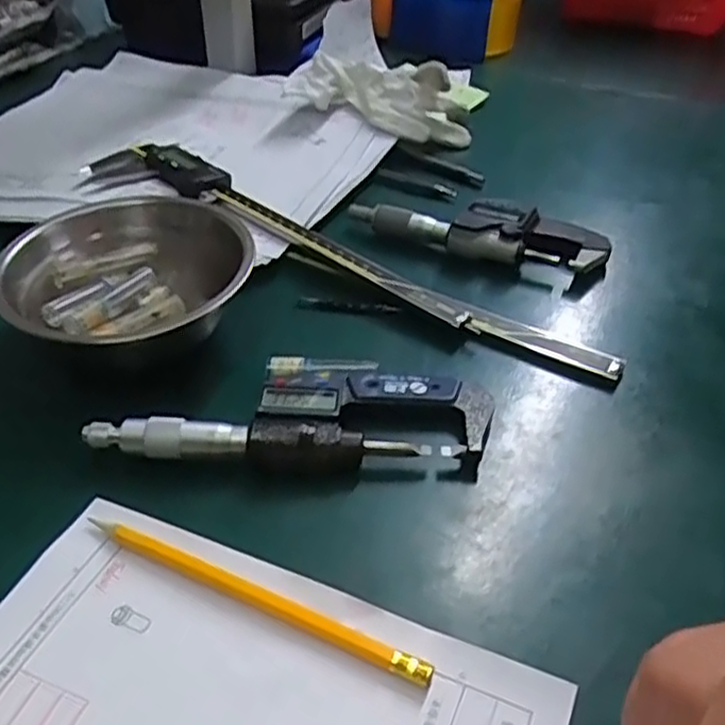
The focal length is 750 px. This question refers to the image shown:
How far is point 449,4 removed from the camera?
24.66 inches

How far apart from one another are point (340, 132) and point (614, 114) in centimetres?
21.8

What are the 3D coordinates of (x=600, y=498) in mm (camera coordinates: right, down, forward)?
(102, 58, 323)

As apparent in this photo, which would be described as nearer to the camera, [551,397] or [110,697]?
[110,697]

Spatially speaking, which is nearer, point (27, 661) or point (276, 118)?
point (27, 661)

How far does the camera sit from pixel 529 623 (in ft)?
0.925

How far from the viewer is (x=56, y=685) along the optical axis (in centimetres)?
26.4

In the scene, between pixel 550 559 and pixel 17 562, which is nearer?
pixel 550 559

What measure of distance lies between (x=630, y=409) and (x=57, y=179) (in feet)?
1.233

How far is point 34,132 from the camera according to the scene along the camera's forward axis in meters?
0.562

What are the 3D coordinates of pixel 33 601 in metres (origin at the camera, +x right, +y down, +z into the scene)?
(-0.127, 0.092, 0.289)

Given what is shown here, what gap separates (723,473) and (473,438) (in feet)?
0.373

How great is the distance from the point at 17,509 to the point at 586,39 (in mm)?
653

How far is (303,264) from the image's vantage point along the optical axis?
442 millimetres

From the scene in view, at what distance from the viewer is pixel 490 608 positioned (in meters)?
0.286

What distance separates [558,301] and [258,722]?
28.3cm

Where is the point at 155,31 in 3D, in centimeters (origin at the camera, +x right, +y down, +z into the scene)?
(-17.1, -27.3, 61.8)

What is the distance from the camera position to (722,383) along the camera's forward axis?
380mm

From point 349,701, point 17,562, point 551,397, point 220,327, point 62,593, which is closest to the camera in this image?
point 349,701

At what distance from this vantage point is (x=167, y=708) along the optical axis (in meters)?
0.257

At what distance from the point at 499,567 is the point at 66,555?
6.90 inches

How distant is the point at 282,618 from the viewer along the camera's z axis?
279mm

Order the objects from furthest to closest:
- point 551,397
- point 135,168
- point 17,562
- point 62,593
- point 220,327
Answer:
point 17,562
point 135,168
point 220,327
point 551,397
point 62,593
